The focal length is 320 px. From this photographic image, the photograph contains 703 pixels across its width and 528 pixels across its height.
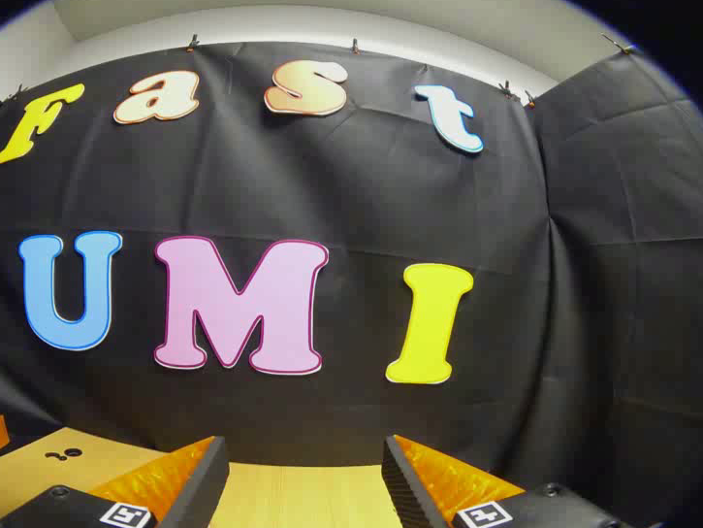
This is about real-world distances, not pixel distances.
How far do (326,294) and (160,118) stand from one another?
0.630 metres

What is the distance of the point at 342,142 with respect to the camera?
25.93 inches

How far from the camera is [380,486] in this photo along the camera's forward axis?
526 millimetres

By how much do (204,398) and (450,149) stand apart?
0.894 m

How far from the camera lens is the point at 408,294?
675 millimetres

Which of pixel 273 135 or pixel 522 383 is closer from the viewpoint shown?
pixel 273 135

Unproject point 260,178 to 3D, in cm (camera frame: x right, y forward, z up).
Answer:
(-18.5, 62.0, 21.1)

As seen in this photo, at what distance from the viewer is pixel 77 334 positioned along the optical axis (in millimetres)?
483

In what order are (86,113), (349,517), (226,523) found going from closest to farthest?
(226,523) < (349,517) < (86,113)

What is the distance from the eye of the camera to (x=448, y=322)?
0.685 m

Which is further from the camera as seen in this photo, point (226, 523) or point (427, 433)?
point (427, 433)

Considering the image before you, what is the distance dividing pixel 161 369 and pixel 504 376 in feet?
2.812

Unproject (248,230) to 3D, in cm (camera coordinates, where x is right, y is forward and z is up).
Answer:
(-20.6, 60.9, 8.1)

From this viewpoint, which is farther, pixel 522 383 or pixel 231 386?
pixel 522 383

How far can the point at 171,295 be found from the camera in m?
0.557

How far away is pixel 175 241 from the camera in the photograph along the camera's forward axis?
0.566 metres

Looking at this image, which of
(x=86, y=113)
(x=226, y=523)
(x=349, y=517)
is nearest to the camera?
(x=226, y=523)

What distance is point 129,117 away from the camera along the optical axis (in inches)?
22.32

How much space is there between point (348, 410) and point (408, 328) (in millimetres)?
254

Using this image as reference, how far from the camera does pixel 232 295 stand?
1.931 ft

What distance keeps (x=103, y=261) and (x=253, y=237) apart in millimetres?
350

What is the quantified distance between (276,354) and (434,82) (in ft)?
3.005

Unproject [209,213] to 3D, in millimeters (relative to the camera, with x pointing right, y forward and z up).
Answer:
(-288, 594, 128)
